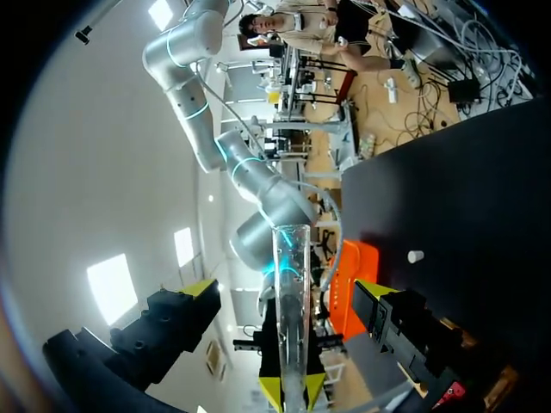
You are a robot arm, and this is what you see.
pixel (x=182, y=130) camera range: 273 cm
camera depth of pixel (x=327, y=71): 240 cm
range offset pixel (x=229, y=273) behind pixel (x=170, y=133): 292 cm
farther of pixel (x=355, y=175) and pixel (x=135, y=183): pixel (x=135, y=183)
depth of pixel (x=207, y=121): 43 cm
